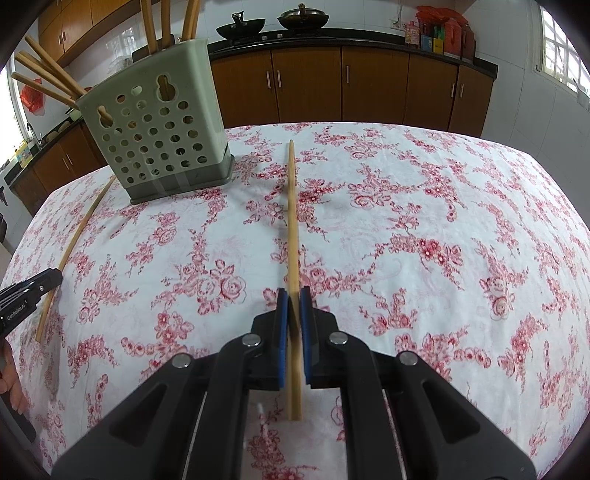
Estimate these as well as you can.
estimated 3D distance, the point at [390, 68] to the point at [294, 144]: 123.4 cm
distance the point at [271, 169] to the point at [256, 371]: 19.3 cm
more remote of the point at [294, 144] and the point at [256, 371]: The point at [294, 144]
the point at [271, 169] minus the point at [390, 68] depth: -70.6 cm
